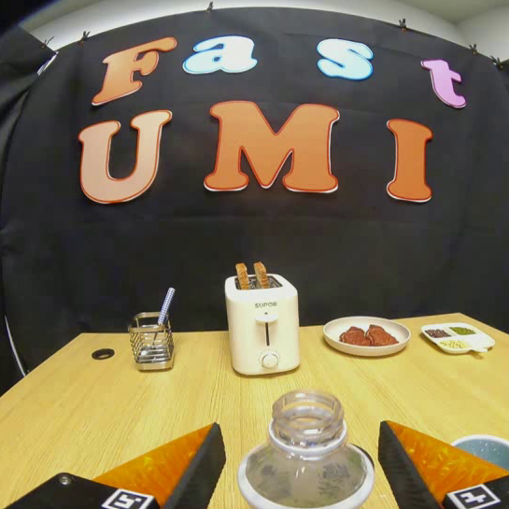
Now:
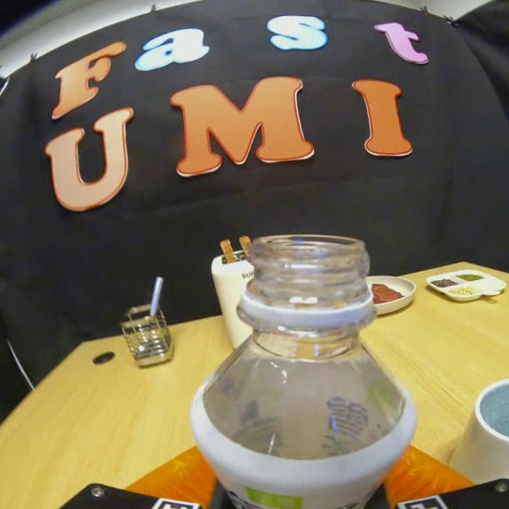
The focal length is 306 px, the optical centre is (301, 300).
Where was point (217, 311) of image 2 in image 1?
[223, 328]
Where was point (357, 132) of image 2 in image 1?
[382, 172]
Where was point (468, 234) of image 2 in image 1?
[469, 287]
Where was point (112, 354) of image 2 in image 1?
[111, 351]
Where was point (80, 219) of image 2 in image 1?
[101, 212]
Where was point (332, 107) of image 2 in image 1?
[363, 144]
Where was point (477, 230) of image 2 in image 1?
[478, 281]
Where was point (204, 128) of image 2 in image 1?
[237, 145]
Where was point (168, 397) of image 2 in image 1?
[166, 404]
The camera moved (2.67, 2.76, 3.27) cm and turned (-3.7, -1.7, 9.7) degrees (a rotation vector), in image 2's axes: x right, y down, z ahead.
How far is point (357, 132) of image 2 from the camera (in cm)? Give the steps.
Match in image 1: (382, 172)
Lens distortion: too large to triangulate
Depth by eye: about 69.9 cm
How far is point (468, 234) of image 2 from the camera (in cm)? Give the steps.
Match in image 1: (469, 287)
Lens distortion: too large to triangulate
Depth by eye: about 86.6 cm
